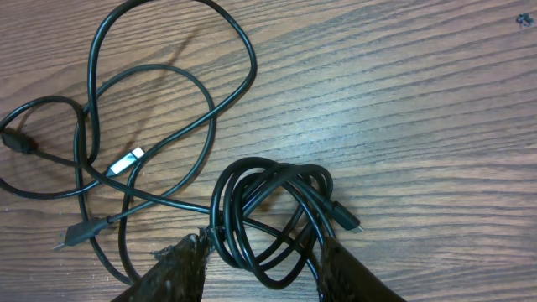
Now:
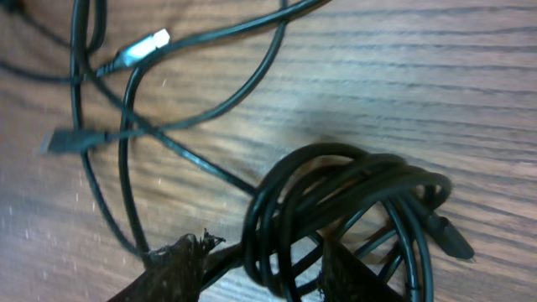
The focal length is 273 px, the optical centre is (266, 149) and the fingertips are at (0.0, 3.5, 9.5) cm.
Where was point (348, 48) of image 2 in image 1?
[256, 121]
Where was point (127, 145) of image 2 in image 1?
[126, 222]
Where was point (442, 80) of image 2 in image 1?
[315, 126]
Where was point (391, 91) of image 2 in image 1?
[289, 140]
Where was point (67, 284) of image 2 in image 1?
out of view
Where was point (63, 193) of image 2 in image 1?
[82, 276]
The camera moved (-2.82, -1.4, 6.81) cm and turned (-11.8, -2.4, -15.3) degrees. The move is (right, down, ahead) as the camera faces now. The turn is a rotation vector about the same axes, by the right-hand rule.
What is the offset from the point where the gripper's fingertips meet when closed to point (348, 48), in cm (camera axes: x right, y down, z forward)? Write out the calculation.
Match in image 1: (256, 121)
Lens distortion: small
Corrected for the turn = (256, 121) rotated by (11.8, 2.4, 15.3) degrees = (283, 63)
Disparity in x = 283 - 348 = -65 px
Pixels from centre = 283 - 266 = 17 px
Depth = (focal length × move right - pixels from centre × move ahead) / disparity = (273 × (-2.82) - 17 × 6.81) / (-65) = (-769.86 - 115.77) / (-65) = -885.63 / (-65) = 13.6 cm
Right of the camera = (x - centre x) × depth / focal length = (348 - 266) × 13.6 / 273 = 4.1 cm
Down from the camera = (y - centre y) × depth / focal length = (48 - 149) × 13.6 / 273 = -5.0 cm
From the fingertips = (right, down, depth) - fingertips = (4.1, -5.0, 13.6) - (0.0, 3.5, 9.5) = (4.1, -8.5, 4.1) cm
Between the fingers? no
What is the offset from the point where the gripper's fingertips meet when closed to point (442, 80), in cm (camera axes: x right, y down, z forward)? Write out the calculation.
Match in image 1: (315, 126)
Lens distortion: small
Corrected for the turn = (315, 126) rotated by (11.8, 2.4, 15.3) degrees = (341, 84)
Disparity in x = 341 - 442 = -101 px
Pixels from centre = 341 - 266 = 75 px
Depth = (focal length × move right - pixels from centre × move ahead) / disparity = (273 × (-2.82) - 75 × 6.81) / (-101) = (-769.86 - 510.75) / (-101) = -1280.61 / (-101) = 12.7 cm
Right of the camera = (x - centre x) × depth / focal length = (442 - 266) × 12.7 / 273 = 8.2 cm
Down from the camera = (y - centre y) × depth / focal length = (80 - 149) × 12.7 / 273 = -3.2 cm
From the fingertips = (right, down, depth) - fingertips = (8.2, -3.2, 12.7) - (0.0, 3.5, 9.5) = (8.2, -6.7, 3.2) cm
Between the fingers? no
